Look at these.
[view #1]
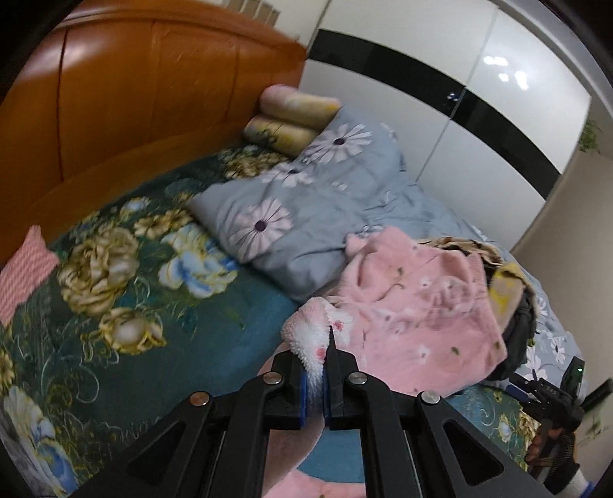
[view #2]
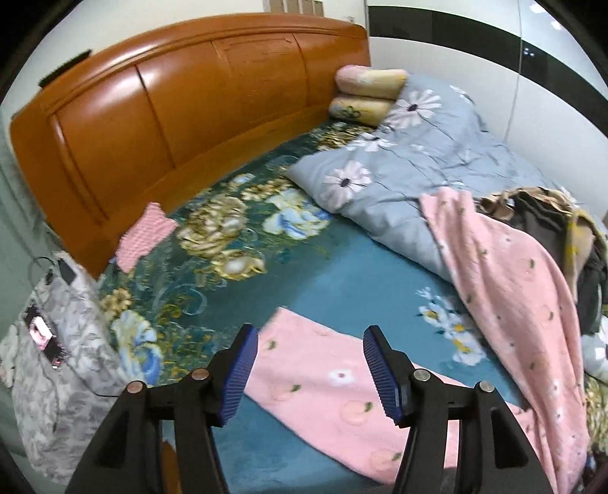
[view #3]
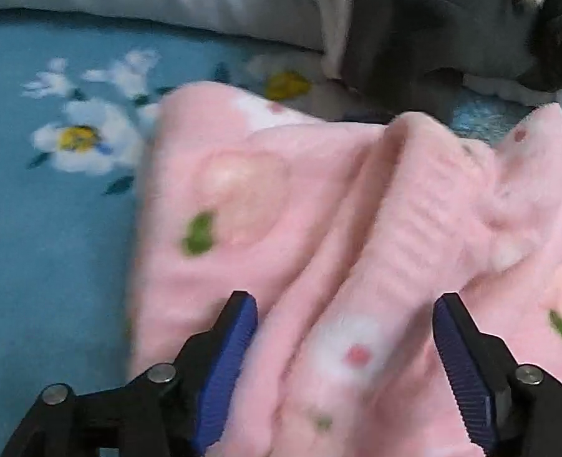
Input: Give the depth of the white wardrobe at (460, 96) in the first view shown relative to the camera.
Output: 93.1 centimeters
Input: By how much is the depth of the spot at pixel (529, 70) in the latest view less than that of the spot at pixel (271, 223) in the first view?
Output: 20.7 centimeters
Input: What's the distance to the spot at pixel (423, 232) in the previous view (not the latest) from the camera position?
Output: 44.9 centimeters
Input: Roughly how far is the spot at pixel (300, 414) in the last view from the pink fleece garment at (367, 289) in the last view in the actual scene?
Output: 4.5 centimeters
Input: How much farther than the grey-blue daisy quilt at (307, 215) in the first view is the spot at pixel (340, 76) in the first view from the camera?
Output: 57.6 centimeters
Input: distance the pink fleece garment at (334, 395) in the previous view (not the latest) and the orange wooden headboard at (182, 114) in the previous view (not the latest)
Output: 74.4 centimeters
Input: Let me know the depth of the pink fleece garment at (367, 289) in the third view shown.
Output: 11.5 centimeters
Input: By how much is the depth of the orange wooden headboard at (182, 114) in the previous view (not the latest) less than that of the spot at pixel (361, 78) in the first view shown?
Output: 57.8 centimeters
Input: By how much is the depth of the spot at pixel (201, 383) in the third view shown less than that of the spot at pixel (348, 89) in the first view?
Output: 104.7 centimeters
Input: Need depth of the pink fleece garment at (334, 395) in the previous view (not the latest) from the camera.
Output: 30.8 centimeters
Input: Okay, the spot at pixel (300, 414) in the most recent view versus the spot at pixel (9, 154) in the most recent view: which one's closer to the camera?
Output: the spot at pixel (300, 414) in the most recent view
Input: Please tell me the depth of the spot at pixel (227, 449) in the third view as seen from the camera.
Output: 10.2 centimeters
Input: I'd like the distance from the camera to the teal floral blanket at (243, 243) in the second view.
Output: 53.4 centimeters
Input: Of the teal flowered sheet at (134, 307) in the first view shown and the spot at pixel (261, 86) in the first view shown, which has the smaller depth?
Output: the teal flowered sheet at (134, 307) in the first view shown
